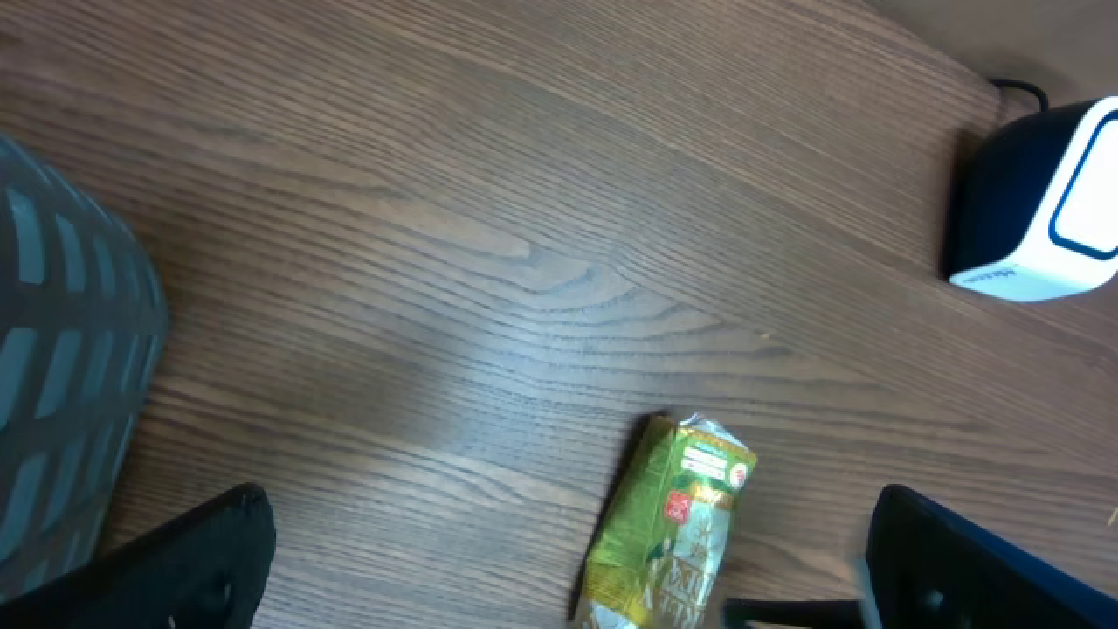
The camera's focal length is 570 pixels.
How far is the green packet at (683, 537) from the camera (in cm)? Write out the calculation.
Real size ≈ 6.4 cm
Opposite edges: (608, 512), (724, 551)
Apparent size = √((724 − 608)² + (551 − 512)²) = 122 px
Distance from the camera = focal length × real size / apparent size = 570 × 6.4 / 122 = 29.9 cm
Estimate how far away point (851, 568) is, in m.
0.39
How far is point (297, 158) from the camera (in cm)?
28.4
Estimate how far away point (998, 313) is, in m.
0.44
